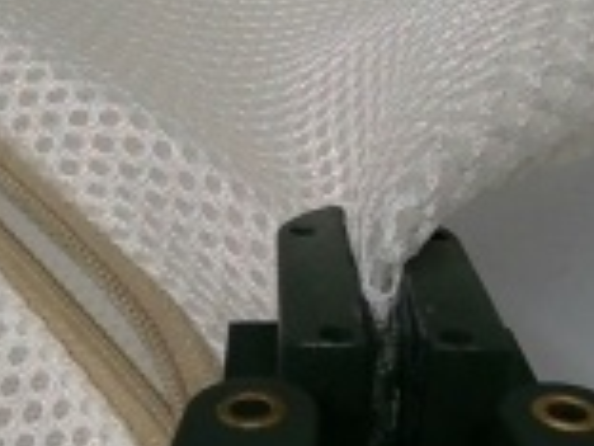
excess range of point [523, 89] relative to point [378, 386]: 0.02 meters.
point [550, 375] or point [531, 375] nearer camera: Point [531, 375].
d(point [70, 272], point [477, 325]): 0.05 meters.
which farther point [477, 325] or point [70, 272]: Point [70, 272].
